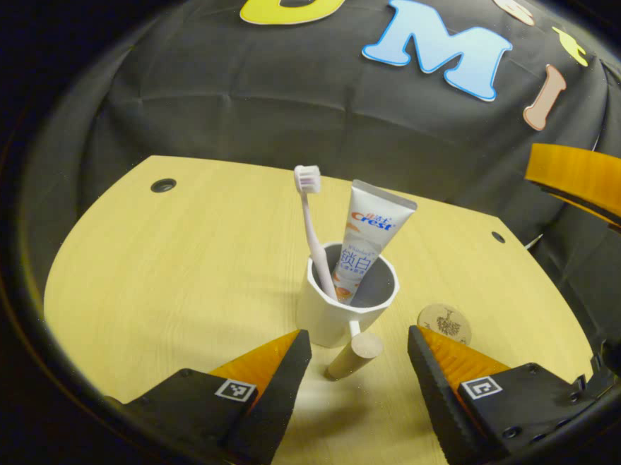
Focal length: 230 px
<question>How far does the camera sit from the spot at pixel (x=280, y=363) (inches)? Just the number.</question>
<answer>3.9</answer>
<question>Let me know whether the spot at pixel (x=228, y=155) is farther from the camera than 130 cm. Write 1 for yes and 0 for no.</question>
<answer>0</answer>
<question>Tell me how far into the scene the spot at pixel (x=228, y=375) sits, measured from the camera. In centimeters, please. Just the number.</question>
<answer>8.4</answer>
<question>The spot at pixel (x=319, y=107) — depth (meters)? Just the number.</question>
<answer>0.475</answer>
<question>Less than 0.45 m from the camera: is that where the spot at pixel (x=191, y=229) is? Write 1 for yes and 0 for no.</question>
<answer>1</answer>
